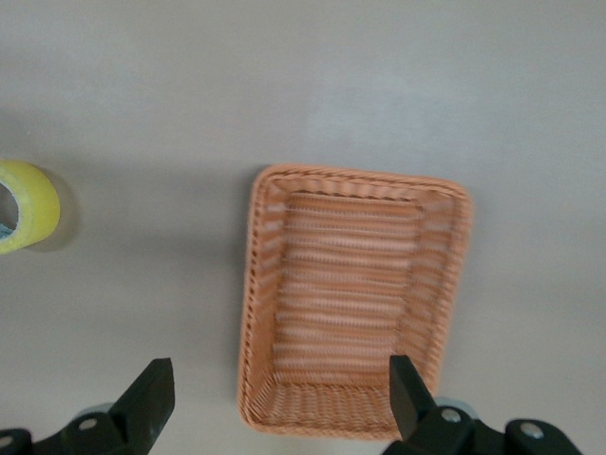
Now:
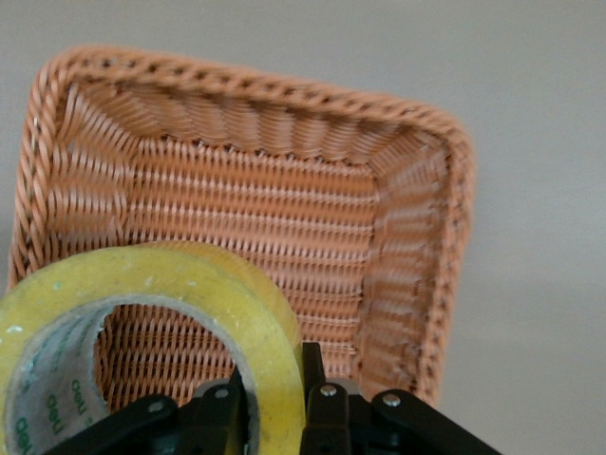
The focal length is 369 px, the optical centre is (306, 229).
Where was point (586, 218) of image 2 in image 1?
[560, 223]
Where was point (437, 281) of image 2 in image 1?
[450, 269]
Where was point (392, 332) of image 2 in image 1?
[425, 293]
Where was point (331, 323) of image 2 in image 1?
[392, 286]
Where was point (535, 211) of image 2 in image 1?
[523, 220]
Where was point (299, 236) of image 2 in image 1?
[375, 239]
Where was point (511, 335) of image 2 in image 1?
[503, 294]
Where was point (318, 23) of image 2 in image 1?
[386, 117]
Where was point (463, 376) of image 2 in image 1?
[471, 316]
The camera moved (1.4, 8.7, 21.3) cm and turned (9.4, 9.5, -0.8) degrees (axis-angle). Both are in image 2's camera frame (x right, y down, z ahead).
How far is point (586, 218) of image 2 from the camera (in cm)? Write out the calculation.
Match in image 1: (560, 223)
Lens distortion: small
With the camera's turn undone = (560, 223) rotated by (-9.4, -9.5, 0.8) degrees = (480, 285)
Shift in x = 480 - 586 = -106 px
Pixels from centre = 480 - 306 = 174 px
Depth = (focal length * move right - pixels from centre * move ahead) / shift = (369 * 1.4 - 174 * 21.3) / (-106) = (516.6 - 3706.2) / (-106) = -3189.6 / (-106) = 30.1 cm
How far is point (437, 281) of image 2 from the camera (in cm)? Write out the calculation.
Match in image 1: (450, 269)
Lens distortion: small
With the camera's turn undone = (450, 269) rotated by (-9.4, -9.5, 0.8) degrees = (385, 330)
Shift in x = 385 - 437 = -52 px
Pixels from centre = 385 - 306 = 79 px
Depth = (focal length * move right - pixels from centre * move ahead) / shift = (369 * 1.4 - 79 * 21.3) / (-52) = (516.6 - 1682.7) / (-52) = -1166.1 / (-52) = 22.4 cm
